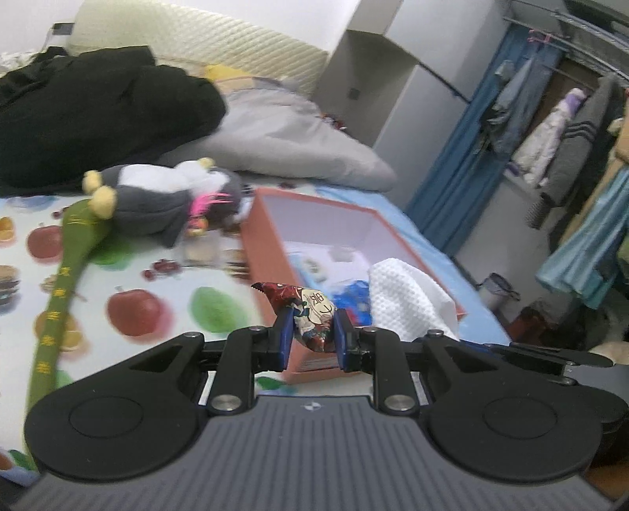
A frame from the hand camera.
Where in the image can you see the fruit-print sheet?
Answer:
(157, 291)
distance camera the spot at pixel (394, 45)
Answer:
1.55 metres from the camera.
What depth would a depth sensor at the camera report for the small red patterned pouch seen at (310, 310)?
Answer:
0.15 metres from the camera.
Find a pink box and give the pixel.
Answer:
(271, 251)
